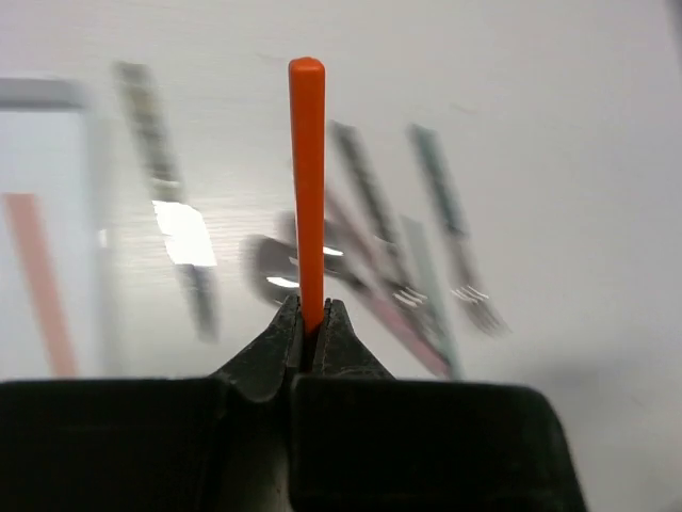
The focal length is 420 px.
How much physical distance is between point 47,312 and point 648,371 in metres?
0.594

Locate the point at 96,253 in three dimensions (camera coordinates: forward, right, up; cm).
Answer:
(31.7, -18.0, 0.5)

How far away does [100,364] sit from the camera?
0.311m

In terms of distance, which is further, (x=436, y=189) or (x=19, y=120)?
(x=436, y=189)

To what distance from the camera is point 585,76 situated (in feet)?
1.571

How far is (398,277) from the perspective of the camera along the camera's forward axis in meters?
0.387

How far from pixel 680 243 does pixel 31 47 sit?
2.262 feet

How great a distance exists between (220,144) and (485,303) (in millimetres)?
289

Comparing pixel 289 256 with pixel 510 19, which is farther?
pixel 510 19

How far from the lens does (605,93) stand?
1.594ft

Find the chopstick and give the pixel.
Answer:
(307, 181)

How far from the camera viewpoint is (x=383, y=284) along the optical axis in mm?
382

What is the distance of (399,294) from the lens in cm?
38.5

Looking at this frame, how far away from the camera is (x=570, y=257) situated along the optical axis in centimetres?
44.8

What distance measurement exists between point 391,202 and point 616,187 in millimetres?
286

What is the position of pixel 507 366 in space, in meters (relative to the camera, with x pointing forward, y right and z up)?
(0.414, 0.174, -0.105)

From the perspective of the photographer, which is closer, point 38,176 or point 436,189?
point 38,176

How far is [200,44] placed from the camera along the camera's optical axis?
355mm
